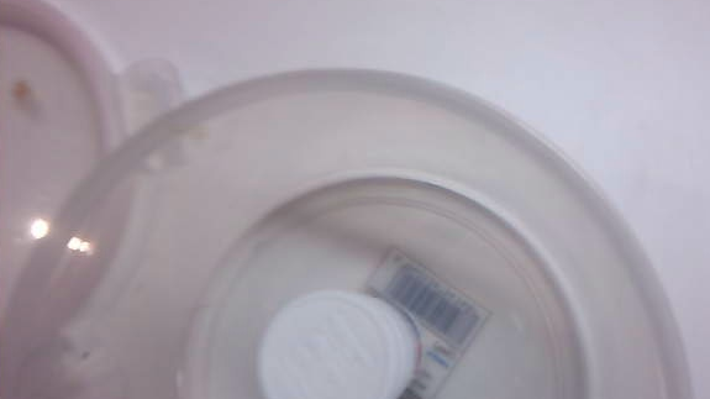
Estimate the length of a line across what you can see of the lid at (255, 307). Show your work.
Actual size ≈ 23.7 cm
Edge pixels: (11, 307), (667, 307)
Apparent size = 667 - 11 = 656 px
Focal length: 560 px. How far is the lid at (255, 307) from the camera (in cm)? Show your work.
Depth = focal length * actual size / apparent size = 560 * 23.7 / 656 = 20.2 cm
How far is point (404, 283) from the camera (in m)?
0.193
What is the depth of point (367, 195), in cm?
19.9
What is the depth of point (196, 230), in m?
0.210
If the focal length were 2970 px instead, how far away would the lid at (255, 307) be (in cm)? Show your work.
Depth = focal length * actual size / apparent size = 2970 * 23.7 / 656 = 107.3 cm
